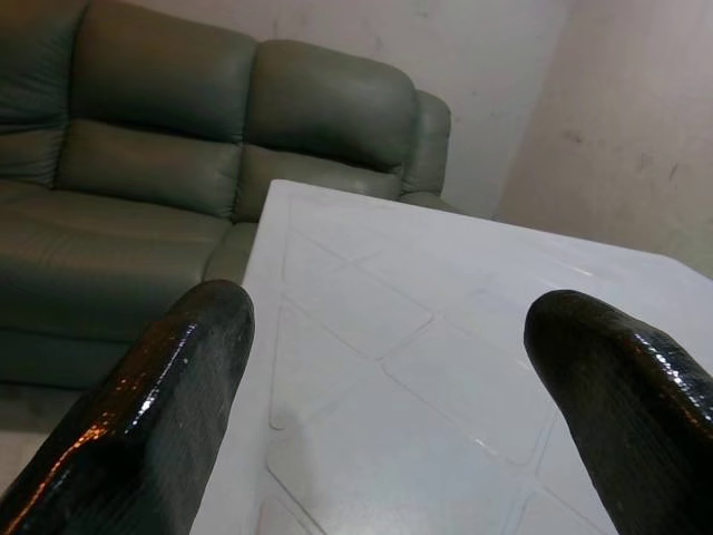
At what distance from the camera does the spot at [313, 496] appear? 0.198 m.
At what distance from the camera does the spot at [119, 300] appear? 0.905 m.
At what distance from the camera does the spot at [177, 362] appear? 0.067 m.
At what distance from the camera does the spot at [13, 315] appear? 0.889 m.
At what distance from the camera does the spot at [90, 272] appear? 0.892 m.
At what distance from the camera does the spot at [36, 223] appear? 0.973 m.
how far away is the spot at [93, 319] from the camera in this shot 0.913 m.
